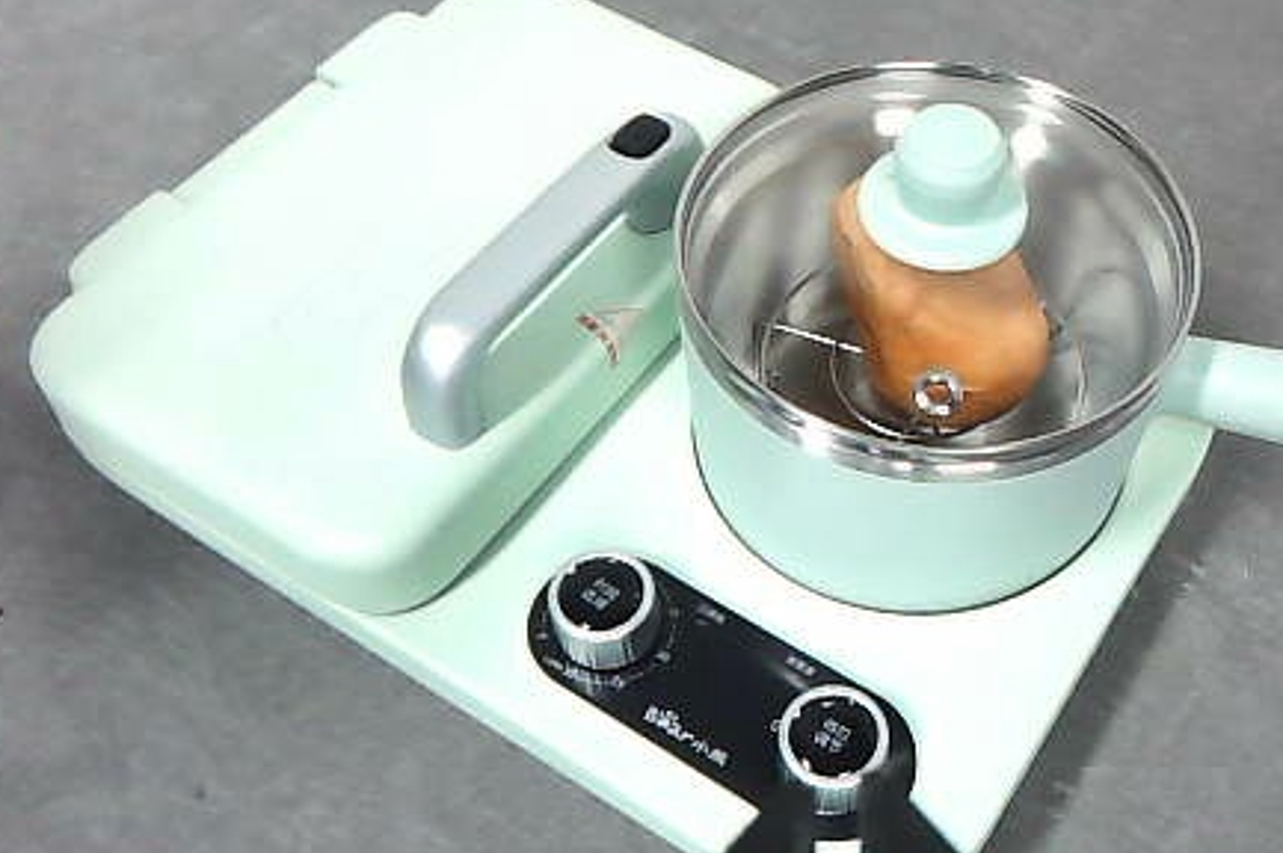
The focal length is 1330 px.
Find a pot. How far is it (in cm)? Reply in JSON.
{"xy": [884, 513], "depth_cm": 38.3}
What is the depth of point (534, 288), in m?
0.41
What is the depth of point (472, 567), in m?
0.43
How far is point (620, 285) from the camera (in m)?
0.46
